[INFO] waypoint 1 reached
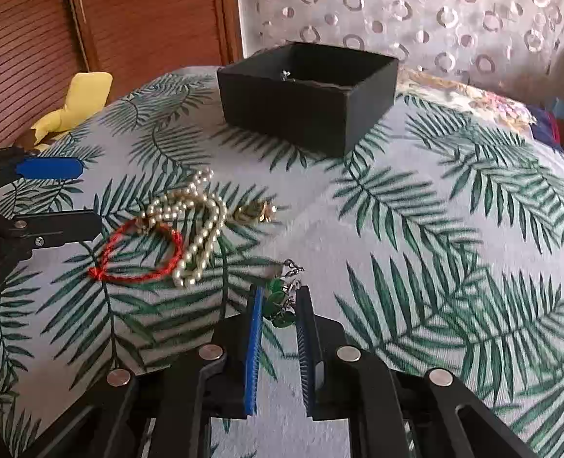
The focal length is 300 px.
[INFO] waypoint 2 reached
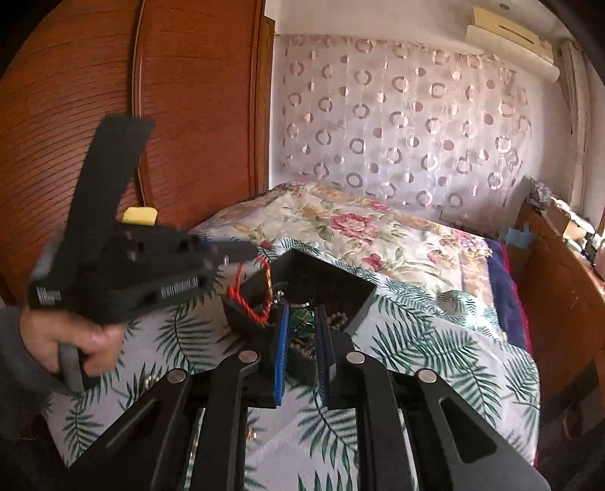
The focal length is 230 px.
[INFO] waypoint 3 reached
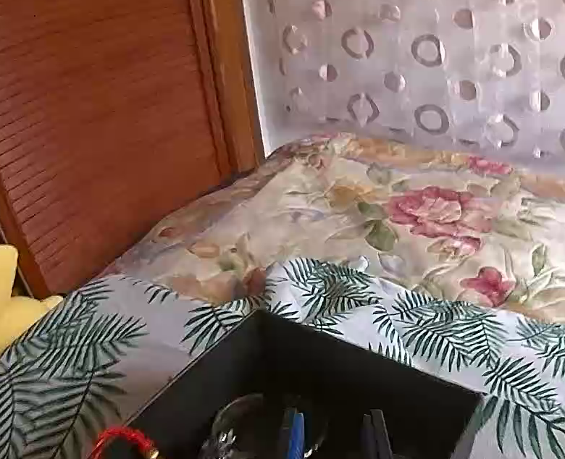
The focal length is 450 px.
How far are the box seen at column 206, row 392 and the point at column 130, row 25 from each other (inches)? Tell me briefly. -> Somewhere around 40.7 in.
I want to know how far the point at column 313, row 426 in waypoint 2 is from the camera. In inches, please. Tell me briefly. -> It's about 6.9 in away.
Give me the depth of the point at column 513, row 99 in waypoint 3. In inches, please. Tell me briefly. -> Maybe 65.4 in.
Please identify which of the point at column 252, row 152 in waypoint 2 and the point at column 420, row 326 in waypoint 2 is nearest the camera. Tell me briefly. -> The point at column 420, row 326 in waypoint 2 sits closer.
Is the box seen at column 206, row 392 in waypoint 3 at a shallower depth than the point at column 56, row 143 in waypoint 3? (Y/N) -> Y
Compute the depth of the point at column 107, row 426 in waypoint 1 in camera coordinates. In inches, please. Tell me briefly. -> I'd say 2.0 in.
